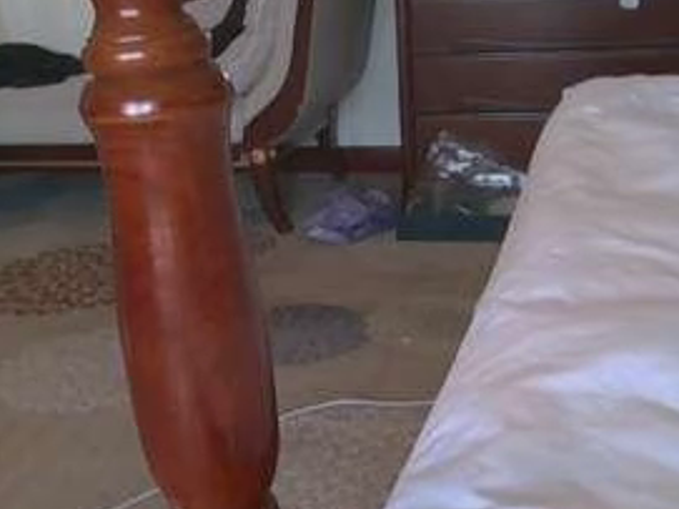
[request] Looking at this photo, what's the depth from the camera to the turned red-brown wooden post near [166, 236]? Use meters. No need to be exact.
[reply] 0.59 m
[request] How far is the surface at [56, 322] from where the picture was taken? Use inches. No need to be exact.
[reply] 98 in
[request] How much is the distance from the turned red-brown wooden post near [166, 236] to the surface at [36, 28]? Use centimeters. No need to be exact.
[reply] 357 cm
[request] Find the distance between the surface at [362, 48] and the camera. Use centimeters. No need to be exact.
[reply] 343 cm
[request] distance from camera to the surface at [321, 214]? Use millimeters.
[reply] 3054 mm
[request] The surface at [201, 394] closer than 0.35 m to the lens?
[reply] nope
